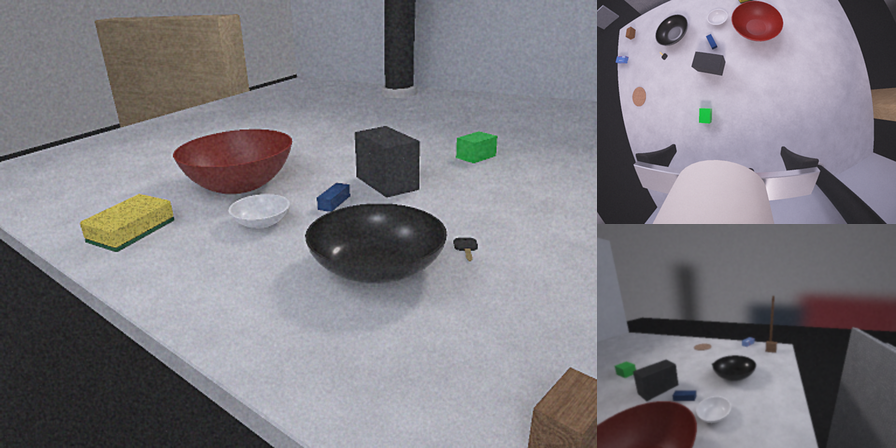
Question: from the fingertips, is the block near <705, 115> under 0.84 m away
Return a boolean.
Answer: true

